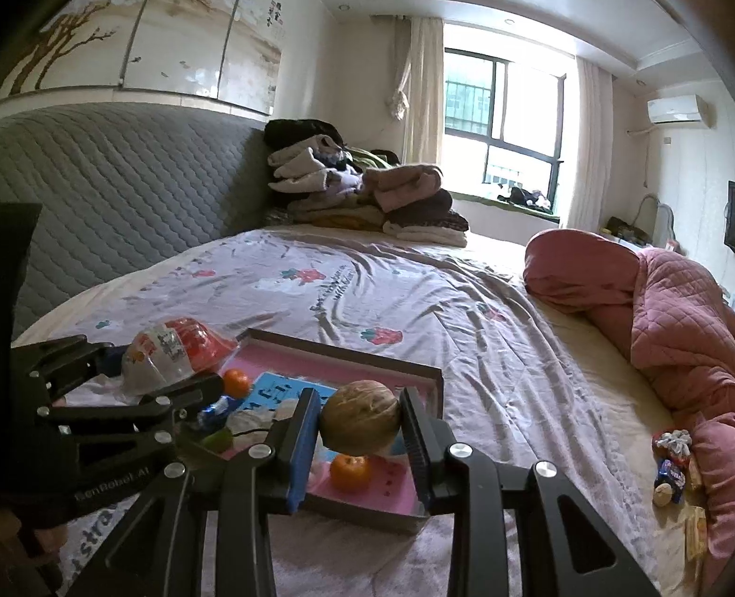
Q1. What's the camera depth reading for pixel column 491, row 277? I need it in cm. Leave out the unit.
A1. 76.7

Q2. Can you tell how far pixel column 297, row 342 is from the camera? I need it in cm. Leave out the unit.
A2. 41.9

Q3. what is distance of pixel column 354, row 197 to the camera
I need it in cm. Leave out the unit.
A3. 134.3

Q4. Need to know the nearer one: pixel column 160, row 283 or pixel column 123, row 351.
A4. pixel column 123, row 351

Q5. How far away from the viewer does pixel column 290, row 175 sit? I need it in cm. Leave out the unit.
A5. 129.6

